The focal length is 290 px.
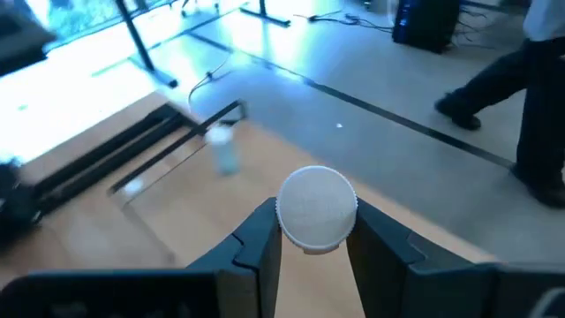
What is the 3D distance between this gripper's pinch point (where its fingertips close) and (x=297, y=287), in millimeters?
338

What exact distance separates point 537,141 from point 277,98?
1451 millimetres

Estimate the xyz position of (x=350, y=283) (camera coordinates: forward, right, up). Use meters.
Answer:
(0.404, 0.089, -0.176)

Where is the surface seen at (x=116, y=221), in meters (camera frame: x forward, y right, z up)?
(0.495, -0.299, -0.107)

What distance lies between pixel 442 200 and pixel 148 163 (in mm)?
1326

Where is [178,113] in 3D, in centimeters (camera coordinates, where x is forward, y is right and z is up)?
(65.8, -25.2, 10.7)

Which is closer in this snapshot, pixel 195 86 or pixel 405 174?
pixel 405 174

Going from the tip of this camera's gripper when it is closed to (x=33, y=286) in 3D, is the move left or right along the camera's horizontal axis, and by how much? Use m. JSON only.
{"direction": "left", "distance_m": 0.042}

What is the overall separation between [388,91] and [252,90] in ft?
3.208

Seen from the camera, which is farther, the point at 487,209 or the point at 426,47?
the point at 426,47

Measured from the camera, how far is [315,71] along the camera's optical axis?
2.256 m

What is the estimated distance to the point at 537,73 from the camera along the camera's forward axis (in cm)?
111.8

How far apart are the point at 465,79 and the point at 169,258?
2.306 meters

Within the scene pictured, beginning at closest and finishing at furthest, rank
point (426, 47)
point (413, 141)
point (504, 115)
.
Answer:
point (413, 141) < point (504, 115) < point (426, 47)

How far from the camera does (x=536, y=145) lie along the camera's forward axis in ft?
4.110

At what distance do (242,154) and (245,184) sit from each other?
0.270 ft

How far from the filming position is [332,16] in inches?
114.96

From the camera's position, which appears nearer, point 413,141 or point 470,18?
point 413,141

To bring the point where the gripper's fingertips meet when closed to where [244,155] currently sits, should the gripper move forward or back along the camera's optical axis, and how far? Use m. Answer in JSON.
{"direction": "forward", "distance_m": 0.360}

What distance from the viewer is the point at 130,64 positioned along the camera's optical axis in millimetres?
2447

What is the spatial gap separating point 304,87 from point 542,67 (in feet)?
4.397

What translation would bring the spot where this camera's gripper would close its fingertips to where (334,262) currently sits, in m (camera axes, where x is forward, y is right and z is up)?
(0.317, 0.058, -0.135)

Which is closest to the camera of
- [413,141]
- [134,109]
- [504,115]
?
[134,109]

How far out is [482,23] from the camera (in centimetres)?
255.9

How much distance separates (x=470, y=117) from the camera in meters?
1.664

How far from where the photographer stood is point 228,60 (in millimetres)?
2431

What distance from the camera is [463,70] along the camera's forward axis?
7.019 feet
